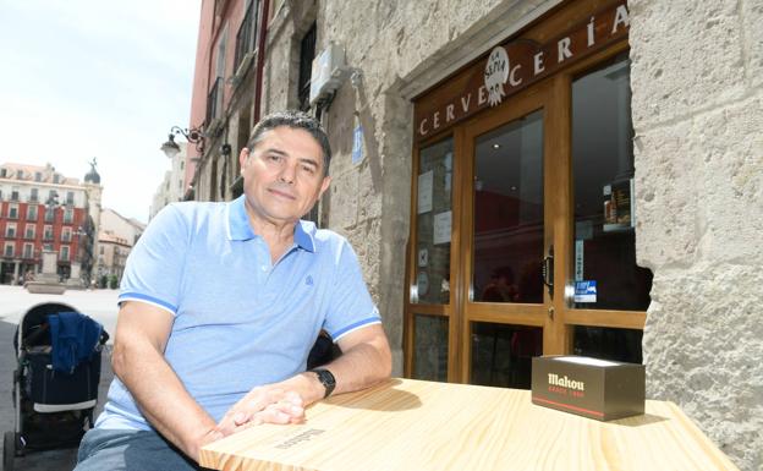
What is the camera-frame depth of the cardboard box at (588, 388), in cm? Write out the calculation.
Opposite edges: (531, 381), (645, 396)
Physical size parallel to the image plane ~ 30.2 cm
Size in pixels = sqrt((645 - 531)**2 + (396 - 381)**2) = 115 px
Focal length ~ 520 px
Depth = focal length * physical size / size in pixels = 520 * 30.2 / 115 = 136.6 cm
